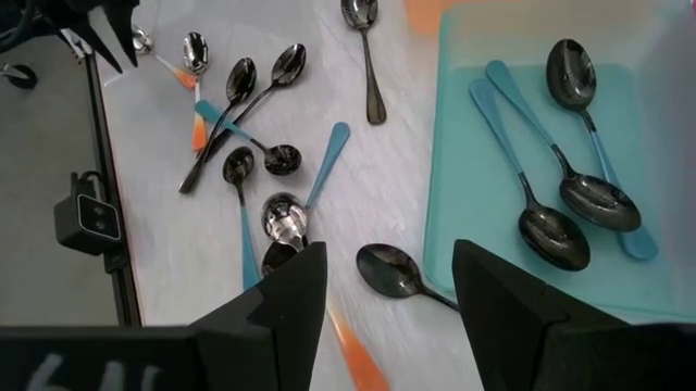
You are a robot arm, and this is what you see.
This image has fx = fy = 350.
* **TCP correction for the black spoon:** Right by 0.8 inches / down by 3.7 inches
